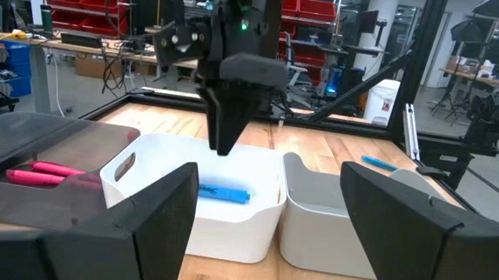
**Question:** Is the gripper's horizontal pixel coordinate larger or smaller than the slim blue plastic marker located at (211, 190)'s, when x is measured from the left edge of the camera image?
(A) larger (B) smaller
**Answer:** A

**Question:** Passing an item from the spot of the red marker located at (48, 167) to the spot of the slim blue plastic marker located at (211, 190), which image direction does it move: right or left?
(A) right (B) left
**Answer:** A

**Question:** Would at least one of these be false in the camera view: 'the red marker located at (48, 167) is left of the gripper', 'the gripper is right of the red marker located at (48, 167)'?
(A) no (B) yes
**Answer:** A

